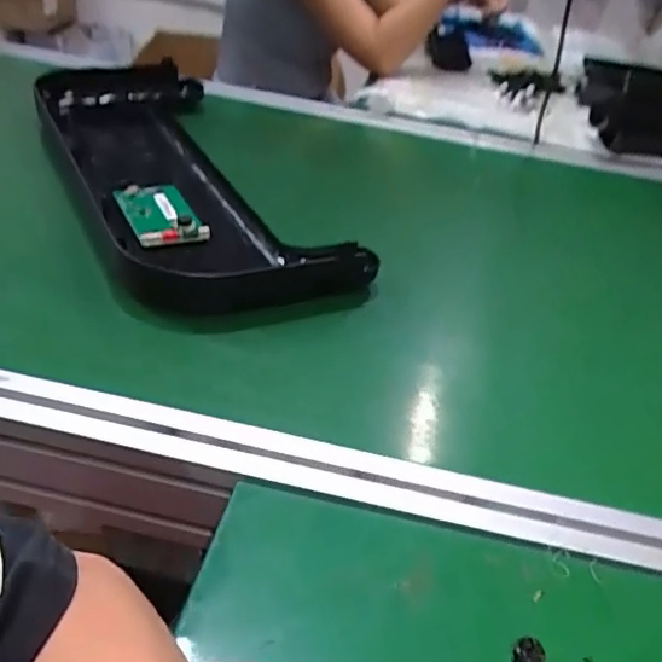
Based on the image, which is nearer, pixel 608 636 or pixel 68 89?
pixel 608 636

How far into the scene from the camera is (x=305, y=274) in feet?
1.767

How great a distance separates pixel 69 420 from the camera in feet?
1.422

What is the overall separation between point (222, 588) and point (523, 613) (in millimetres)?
154

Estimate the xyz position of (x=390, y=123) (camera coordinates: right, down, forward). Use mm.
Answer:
(79, -273, 915)

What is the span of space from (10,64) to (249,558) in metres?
0.854

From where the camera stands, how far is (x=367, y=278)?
567mm

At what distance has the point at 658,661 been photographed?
0.341 metres

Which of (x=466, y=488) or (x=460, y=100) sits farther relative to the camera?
(x=460, y=100)

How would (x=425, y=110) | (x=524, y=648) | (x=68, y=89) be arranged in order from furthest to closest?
(x=425, y=110), (x=68, y=89), (x=524, y=648)

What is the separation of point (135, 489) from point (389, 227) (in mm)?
783

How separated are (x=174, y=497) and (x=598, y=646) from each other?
255 mm

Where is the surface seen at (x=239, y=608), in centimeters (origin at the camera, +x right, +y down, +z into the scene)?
(-4.6, 13.9, 34.9)

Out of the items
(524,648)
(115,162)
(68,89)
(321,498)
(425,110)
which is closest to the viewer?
(524,648)

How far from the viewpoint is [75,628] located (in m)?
0.270

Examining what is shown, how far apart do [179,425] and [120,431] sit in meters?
0.036

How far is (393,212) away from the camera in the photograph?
1102 millimetres

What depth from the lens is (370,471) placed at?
1.404ft

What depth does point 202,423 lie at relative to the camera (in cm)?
44.2

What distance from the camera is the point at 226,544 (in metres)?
0.373

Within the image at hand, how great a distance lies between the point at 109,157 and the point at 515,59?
0.665m

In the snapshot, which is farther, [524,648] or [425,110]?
[425,110]

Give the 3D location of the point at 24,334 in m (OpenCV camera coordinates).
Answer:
(-0.513, 0.005, 1.162)
